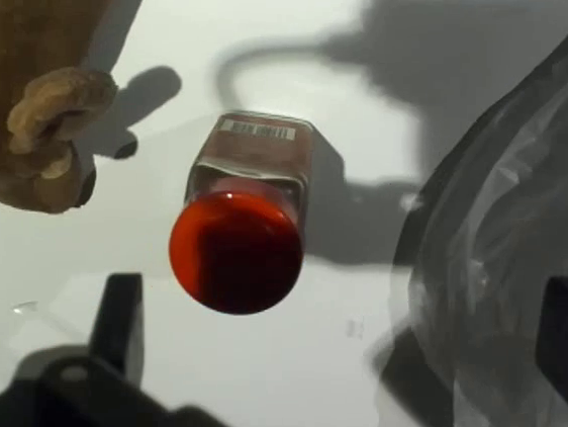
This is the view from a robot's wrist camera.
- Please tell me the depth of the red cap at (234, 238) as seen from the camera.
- 23.8 centimetres
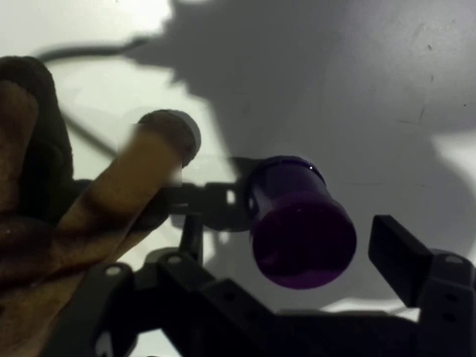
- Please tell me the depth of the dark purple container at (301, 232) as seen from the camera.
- 15.4 centimetres
